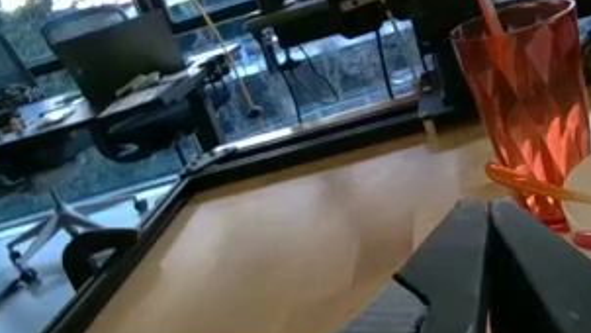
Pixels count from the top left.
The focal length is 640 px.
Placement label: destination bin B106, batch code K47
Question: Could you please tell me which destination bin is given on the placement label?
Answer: The destination bin is B106.

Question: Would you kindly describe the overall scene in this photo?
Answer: The tilted view shows a tan surface with a raised black edge, with some colourful items at the right and dark gripper fingers at the lower right. Behind it are a desk, office-style chairs and large windows with greenery outside.

Question: how far the point at <525, 93> from point <169, 143>
(Unit: cm) Round it.
Answer: 248 cm

Question: Hey, which is nearer the camera, point <247, 306> or point <104, 122>?
Answer: point <247, 306>

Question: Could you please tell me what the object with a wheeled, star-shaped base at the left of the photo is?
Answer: It appears to be an office chair.

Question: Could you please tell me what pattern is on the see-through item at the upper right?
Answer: It has a faceted pattern of diamond and triangle shapes.

Question: If I'm looking through this camera, how far away is the point at <525, 93> (cm)? Round it.
Answer: 41 cm

